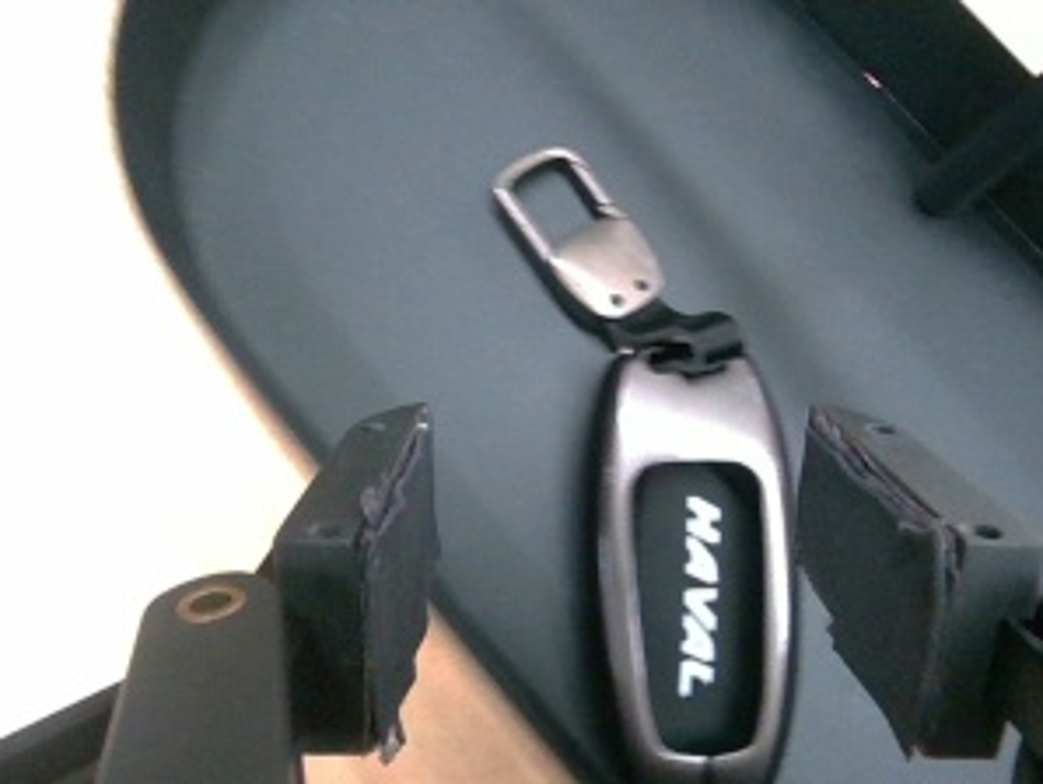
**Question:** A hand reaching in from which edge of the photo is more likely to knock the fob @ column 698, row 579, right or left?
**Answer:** right

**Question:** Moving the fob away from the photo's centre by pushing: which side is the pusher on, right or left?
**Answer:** left

